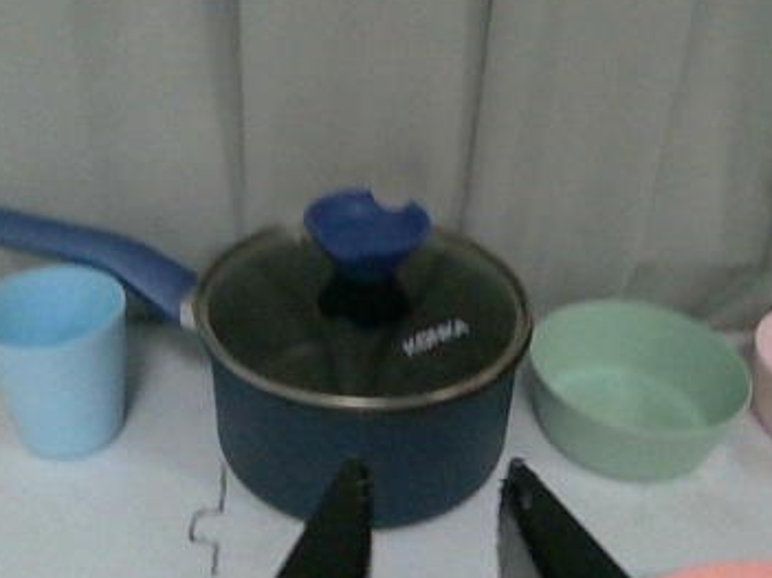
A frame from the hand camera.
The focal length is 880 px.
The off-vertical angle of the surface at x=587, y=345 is 19°.
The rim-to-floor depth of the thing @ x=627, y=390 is 43 millimetres.
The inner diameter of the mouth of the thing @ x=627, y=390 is 110 millimetres.
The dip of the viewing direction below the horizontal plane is 32°.
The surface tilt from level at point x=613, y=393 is 12°.
